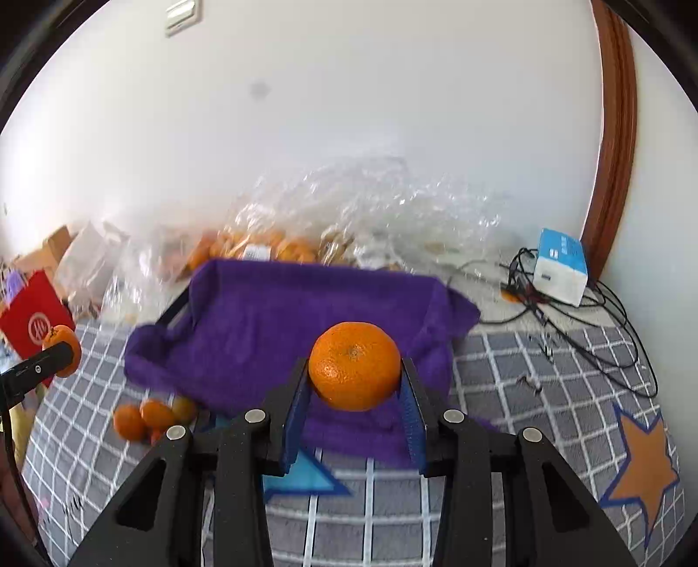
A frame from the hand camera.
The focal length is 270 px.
- checking depth order, the spot at column 580, row 271 or the spot at column 136, row 230 nearer the camera? Answer in a sentence.
- The spot at column 580, row 271 sits closer.
- checking depth order, the spot at column 335, row 84 or the spot at column 238, row 187 nearer the camera? Answer in a sentence.
- The spot at column 335, row 84 sits closer.
- checking depth order, the spot at column 557, row 313 or the spot at column 544, row 394 nearer the camera? Answer in a sentence.
- The spot at column 544, row 394 sits closer.
- Not the pixel distance, the real one: how far is the spot at column 335, row 84 from the spot at column 238, row 187? Tell me briefly.
- Approximately 25.1 cm.
